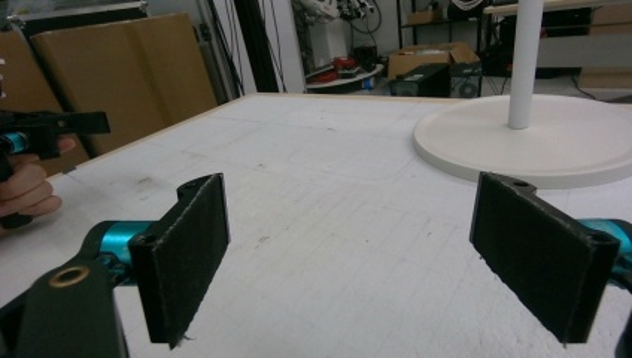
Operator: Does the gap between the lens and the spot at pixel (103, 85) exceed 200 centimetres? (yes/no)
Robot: No
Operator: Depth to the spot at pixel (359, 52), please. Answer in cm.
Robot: Approximately 326.2 centimetres
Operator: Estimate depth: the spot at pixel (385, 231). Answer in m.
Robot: Approximately 0.243 metres
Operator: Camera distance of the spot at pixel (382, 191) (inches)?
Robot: Approximately 11.5 inches
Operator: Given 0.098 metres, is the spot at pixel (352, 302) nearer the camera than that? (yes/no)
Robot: No
